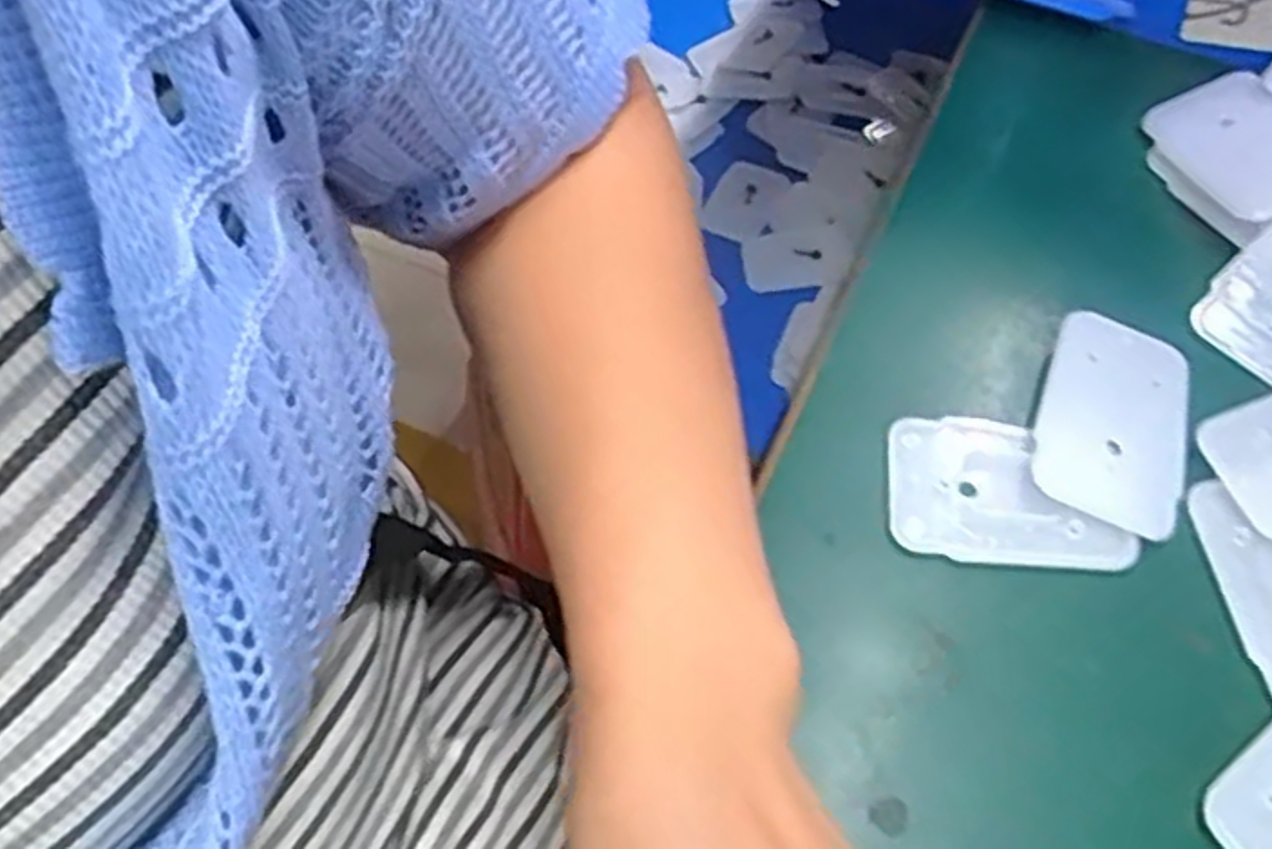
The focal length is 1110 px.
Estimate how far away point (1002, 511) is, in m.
0.316
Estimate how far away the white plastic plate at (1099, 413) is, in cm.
33.2
